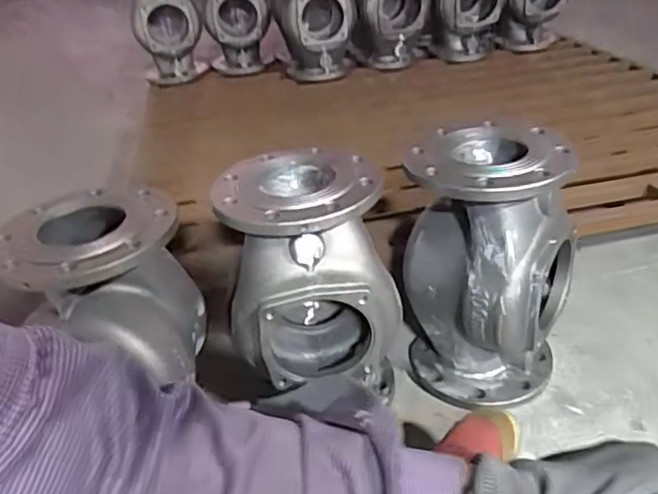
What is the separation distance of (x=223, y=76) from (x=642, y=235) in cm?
164.2

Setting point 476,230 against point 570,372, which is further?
point 570,372

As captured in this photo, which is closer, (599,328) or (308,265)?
(308,265)

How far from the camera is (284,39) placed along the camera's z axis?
239.0cm

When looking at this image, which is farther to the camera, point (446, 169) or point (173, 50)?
point (173, 50)

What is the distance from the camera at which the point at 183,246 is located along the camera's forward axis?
1.113m

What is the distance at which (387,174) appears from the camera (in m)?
1.274

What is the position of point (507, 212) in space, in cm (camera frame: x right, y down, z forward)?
(21.5, -4.2, 71.7)

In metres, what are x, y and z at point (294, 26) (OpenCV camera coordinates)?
(-0.129, -0.815, 2.195)

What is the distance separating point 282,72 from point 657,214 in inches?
54.46

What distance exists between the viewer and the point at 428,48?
217.4cm

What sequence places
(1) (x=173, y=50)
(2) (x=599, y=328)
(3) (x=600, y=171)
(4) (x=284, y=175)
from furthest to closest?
(1) (x=173, y=50) → (3) (x=600, y=171) → (2) (x=599, y=328) → (4) (x=284, y=175)

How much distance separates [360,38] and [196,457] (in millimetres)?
2130

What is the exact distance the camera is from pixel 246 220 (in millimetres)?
689

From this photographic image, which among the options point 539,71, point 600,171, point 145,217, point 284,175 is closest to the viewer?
point 145,217

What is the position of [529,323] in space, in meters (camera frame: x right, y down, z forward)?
(0.258, 0.099, 0.764)

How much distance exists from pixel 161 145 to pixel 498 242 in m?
1.320

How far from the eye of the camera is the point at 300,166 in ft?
2.625

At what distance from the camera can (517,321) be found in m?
0.761

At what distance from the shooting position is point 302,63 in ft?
6.525

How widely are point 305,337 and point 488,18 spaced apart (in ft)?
5.410

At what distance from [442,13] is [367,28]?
0.949 feet

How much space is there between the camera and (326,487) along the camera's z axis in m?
0.273
